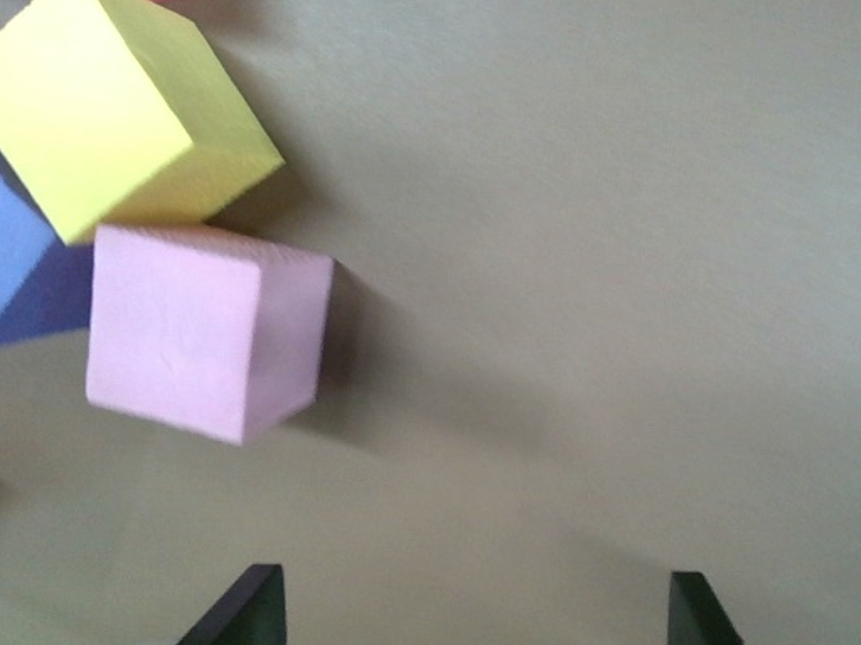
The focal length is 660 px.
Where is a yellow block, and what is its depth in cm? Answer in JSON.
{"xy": [106, 101], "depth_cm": 20.5}
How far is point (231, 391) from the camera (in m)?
0.220
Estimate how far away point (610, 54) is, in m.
0.237
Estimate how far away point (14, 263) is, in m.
0.223
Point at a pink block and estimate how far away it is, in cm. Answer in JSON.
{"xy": [208, 315], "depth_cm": 21.6}
